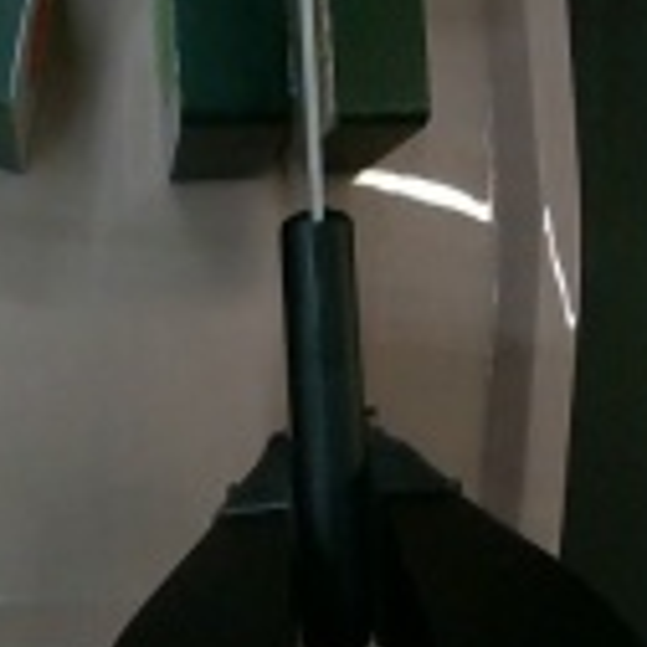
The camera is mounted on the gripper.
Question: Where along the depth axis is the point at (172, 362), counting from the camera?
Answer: The point at (172, 362) sits about 16.6 cm away.

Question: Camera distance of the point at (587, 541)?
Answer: Roughly 21.1 cm.

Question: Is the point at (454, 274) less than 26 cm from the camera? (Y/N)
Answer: Y

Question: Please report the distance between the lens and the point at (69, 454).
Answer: 15.9 cm.

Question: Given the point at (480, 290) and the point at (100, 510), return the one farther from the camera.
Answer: I'd go with the point at (480, 290).

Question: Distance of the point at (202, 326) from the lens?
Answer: 16.9 cm from the camera.

